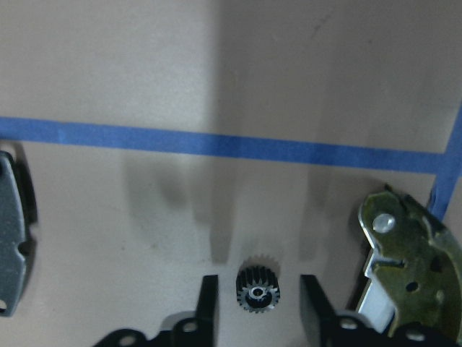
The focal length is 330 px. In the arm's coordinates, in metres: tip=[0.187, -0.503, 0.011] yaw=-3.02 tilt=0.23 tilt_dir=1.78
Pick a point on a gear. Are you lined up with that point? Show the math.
Gear: at (259, 293)
Going straight down, the gripper lands at: (257, 288)
Offset right in the picture ≈ 0.001 m
Offset up in the picture ≈ -0.005 m
Picture right, in the arm's axes = (cos(yaw), sin(yaw)) = (cos(-3.02), sin(-3.02)) = (-0.993, -0.121)
Picture up, in the arm's axes = (-sin(yaw), cos(yaw)) = (0.121, -0.993)
Move = offset right × picture right + offset up × picture up = 0.001 × (-0.993, -0.121) + (-0.005) × (0.121, -0.993) = (-0.002, 0.005) m
New position = tip + move = (0.187, -0.503) + (-0.002, 0.005) = (0.185, -0.498) m
Distance to move = √((-0.002)² + 0.005²) = 0.005 m
Lined up (within 0.02 m)? 0.005 < 0.02, so yes
